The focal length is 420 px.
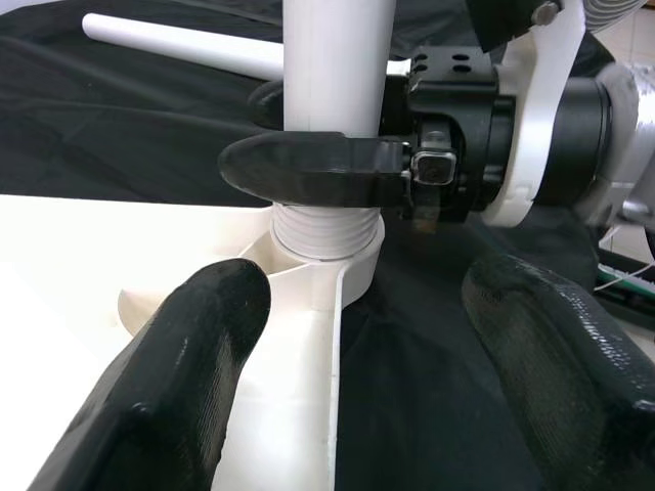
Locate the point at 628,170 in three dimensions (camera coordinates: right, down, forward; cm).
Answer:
(9.4, -2.3, 13.2)

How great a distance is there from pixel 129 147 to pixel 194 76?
13.3cm

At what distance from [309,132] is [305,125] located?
0.010 meters

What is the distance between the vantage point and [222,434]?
0.242 feet

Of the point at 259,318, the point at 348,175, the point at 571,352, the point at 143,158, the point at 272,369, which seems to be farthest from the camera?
the point at 143,158

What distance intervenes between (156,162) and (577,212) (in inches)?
11.63

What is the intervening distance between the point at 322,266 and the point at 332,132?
0.243 ft

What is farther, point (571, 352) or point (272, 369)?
point (272, 369)

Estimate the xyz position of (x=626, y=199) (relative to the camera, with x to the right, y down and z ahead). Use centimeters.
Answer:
(9.8, -1.4, 13.8)

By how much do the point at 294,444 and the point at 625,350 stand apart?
0.458ft

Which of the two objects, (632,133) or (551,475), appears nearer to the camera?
(551,475)

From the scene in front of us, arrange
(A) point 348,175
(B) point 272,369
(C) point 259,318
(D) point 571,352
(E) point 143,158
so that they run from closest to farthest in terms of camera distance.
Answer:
(D) point 571,352 < (C) point 259,318 < (A) point 348,175 < (B) point 272,369 < (E) point 143,158

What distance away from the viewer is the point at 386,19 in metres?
0.132

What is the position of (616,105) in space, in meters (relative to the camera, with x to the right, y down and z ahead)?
(0.090, -0.044, 0.132)

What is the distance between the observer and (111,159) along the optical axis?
33.6 centimetres

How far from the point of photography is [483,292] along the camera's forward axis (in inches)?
3.57

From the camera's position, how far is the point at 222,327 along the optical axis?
72 mm

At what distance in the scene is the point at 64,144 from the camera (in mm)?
354

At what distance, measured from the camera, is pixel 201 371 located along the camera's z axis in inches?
2.42

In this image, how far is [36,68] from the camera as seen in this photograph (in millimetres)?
458

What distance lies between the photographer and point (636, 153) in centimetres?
12.9

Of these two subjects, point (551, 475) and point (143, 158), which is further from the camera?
point (143, 158)

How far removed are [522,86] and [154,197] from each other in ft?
0.829
